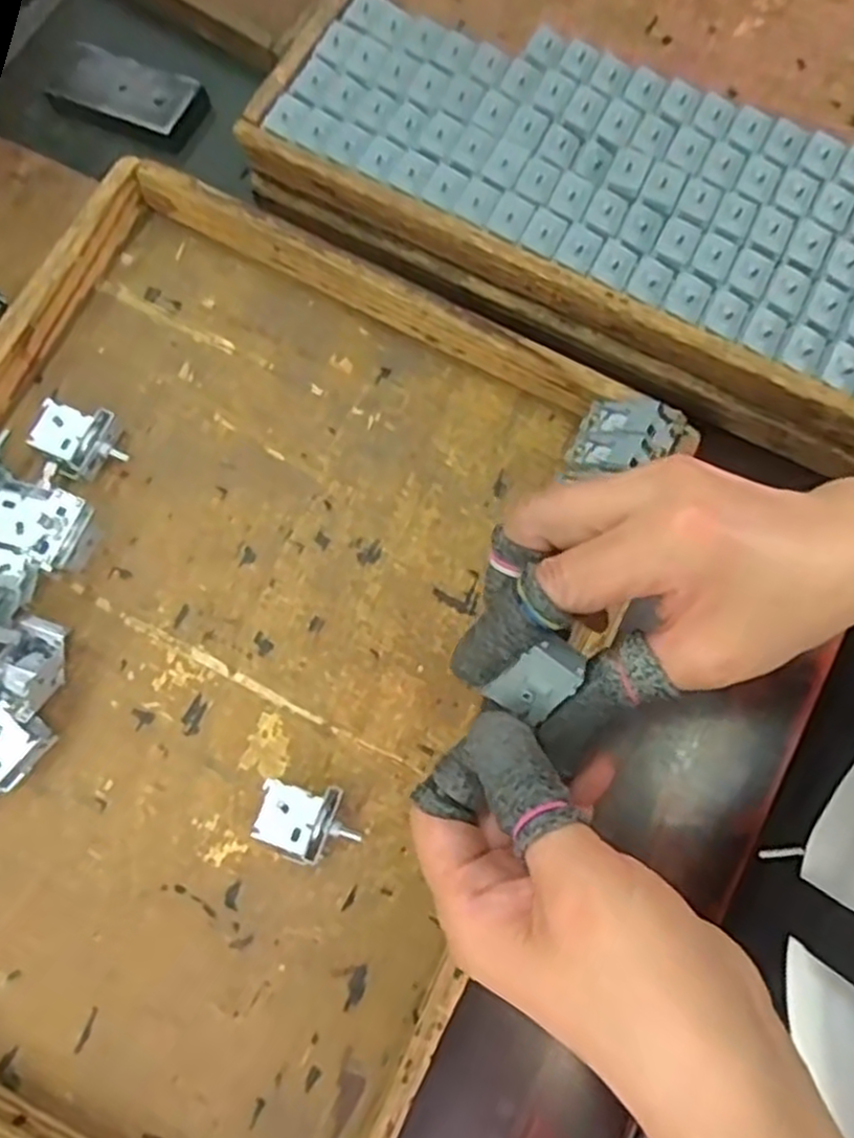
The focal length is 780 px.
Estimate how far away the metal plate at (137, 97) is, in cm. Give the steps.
Edge pixels: (56, 69), (202, 121)
True size ~ 11.9 cm
Apparent size = sqrt((202 - 56)**2 + (121 - 69)**2) = 155 px
Distance = focal length * true size / apparent size = 780 * 11.9 / 155 = 59.9 cm
